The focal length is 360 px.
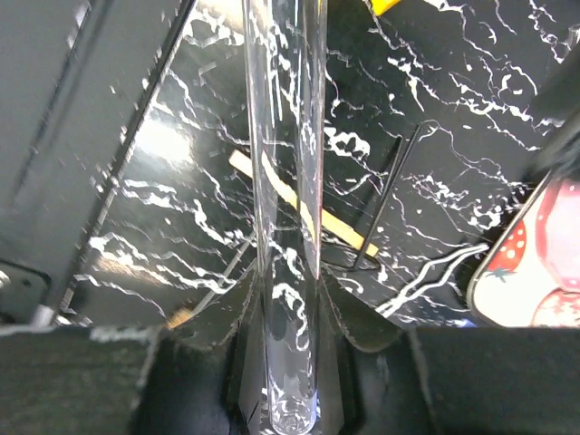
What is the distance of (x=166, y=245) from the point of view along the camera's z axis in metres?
0.338

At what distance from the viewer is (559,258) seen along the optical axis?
0.429 meters

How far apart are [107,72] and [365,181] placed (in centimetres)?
25.4

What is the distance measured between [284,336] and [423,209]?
315 mm

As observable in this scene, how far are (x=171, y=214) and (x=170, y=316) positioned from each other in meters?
0.106

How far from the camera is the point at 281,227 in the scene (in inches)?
4.11

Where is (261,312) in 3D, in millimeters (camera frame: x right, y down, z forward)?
(-10, 28, 108)

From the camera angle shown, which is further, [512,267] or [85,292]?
[512,267]

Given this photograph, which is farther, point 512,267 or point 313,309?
point 512,267

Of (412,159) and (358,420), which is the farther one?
(412,159)

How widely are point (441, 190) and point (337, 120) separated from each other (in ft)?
0.470

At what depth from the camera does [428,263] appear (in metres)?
0.408

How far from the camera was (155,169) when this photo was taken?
12.56 inches

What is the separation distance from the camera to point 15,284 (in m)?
0.308

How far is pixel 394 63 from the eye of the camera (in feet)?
1.124

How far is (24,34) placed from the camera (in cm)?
27.0

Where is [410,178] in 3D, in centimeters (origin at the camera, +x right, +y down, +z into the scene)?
(12.5, -4.5, 37.7)
